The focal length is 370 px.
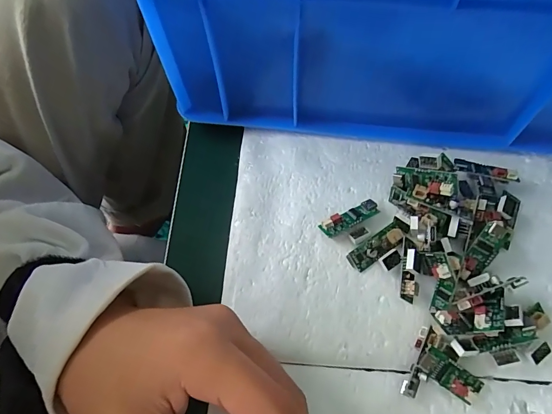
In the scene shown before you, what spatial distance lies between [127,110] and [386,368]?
291mm

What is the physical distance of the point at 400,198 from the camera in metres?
0.24

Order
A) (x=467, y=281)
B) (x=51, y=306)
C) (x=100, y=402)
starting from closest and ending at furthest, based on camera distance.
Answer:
(x=100, y=402), (x=51, y=306), (x=467, y=281)

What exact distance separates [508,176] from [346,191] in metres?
0.10

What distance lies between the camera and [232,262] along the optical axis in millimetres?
234

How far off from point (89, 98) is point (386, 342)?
28.2 centimetres

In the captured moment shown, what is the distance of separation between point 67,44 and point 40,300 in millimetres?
182

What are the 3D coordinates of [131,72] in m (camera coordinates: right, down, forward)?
(-0.117, -0.109, 0.297)

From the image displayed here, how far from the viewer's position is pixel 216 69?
0.770ft

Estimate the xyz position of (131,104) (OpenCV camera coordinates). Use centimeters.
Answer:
(-12.8, -9.1, 32.6)

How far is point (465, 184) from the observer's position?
0.747ft

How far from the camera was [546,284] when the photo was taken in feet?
0.72

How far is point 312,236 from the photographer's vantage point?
24.0cm

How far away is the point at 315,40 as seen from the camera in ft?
0.70

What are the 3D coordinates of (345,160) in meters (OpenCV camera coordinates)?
(0.050, -0.033, 0.263)

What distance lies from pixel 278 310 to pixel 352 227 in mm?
69

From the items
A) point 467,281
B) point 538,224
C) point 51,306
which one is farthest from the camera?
point 538,224

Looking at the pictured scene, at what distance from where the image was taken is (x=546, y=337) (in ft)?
0.66

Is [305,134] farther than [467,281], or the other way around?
[305,134]

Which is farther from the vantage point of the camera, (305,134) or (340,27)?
(305,134)

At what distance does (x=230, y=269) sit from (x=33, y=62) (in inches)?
7.92

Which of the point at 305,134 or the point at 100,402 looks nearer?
the point at 100,402

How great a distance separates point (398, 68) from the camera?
23.2 centimetres
